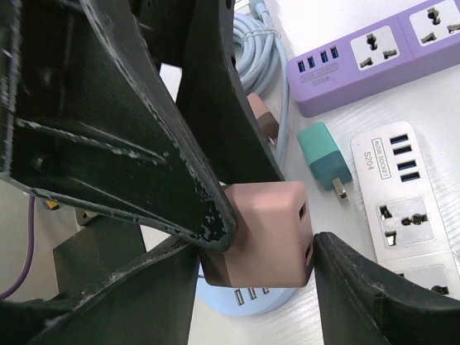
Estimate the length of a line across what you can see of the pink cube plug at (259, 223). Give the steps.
True size ≈ 4.2 cm
Opposite edges: (259, 183), (259, 287)
Size in pixels = 287 - 183 = 104 px
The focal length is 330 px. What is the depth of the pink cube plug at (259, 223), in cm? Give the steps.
Distance from the camera = focal length × true size / size in pixels = 330 × 4.2 / 104 = 13.3 cm
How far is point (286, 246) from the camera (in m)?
0.122
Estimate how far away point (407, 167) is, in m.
0.237
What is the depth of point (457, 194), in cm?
24.6
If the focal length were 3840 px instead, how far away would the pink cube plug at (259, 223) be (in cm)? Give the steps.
Distance from the camera = focal length × true size / size in pixels = 3840 × 4.2 / 104 = 155.1 cm
